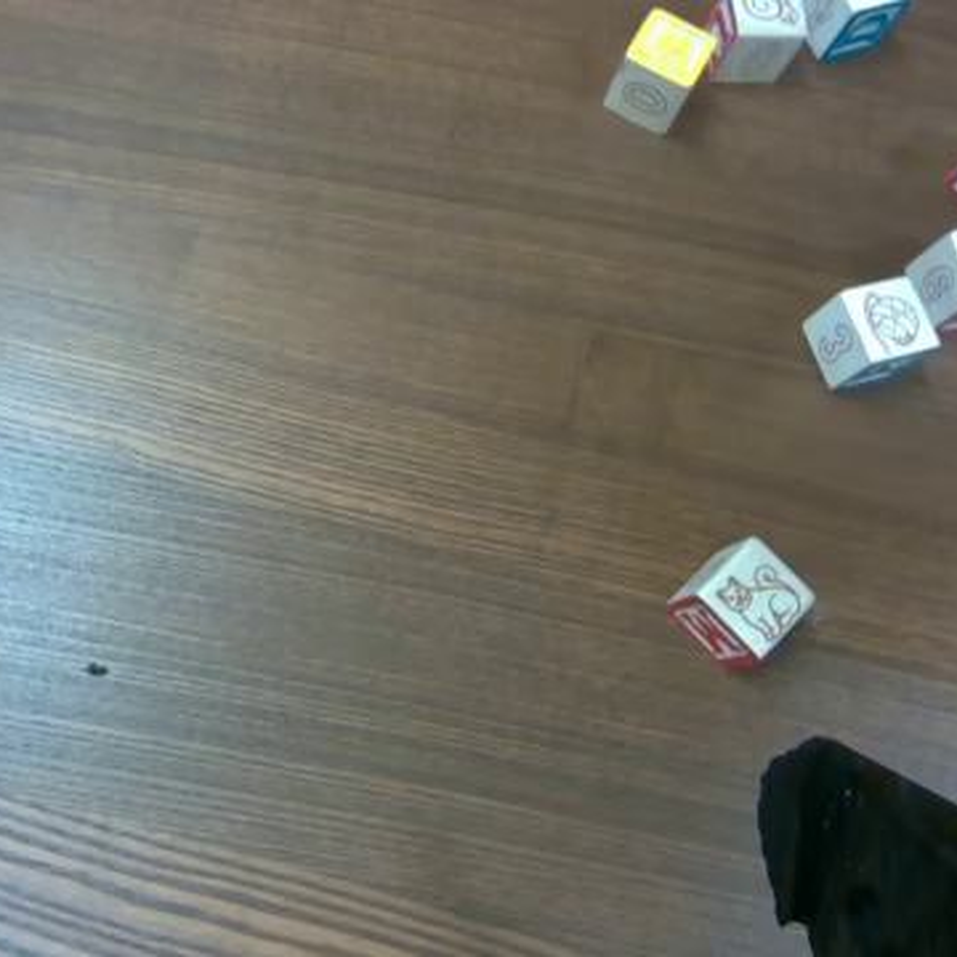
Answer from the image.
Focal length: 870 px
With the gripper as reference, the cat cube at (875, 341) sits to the right.
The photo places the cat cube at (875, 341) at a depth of 31.6 cm.
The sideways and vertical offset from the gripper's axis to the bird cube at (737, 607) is 12.2 cm to the right and 9.1 cm down.
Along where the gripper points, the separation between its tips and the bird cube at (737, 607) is 16.7 cm.
